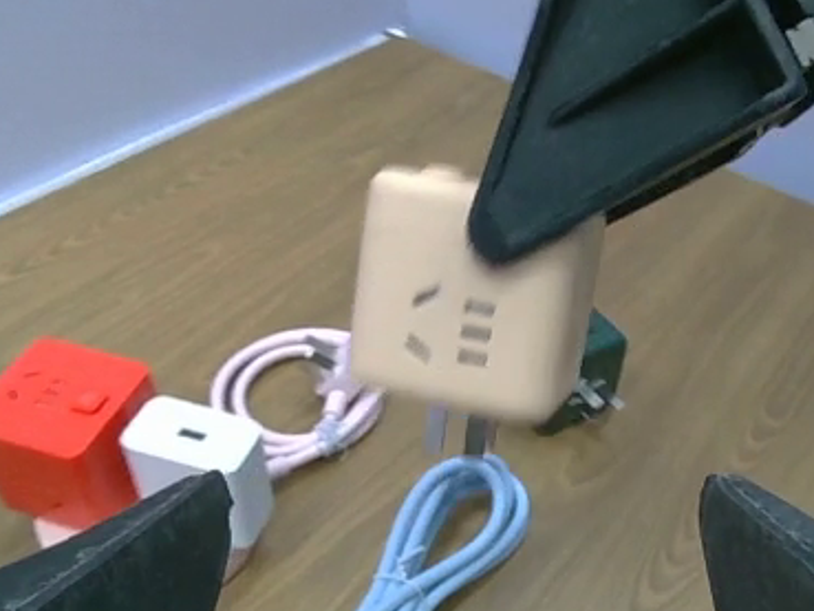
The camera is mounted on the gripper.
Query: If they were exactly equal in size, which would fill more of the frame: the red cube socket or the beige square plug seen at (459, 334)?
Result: The beige square plug.
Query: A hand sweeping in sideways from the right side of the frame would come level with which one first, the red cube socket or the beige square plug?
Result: The beige square plug.
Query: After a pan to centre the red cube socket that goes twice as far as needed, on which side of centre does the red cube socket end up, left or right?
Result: Right.
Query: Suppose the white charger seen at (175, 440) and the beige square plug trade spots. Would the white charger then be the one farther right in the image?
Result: Yes.
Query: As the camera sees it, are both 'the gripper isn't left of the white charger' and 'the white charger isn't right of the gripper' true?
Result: Yes.
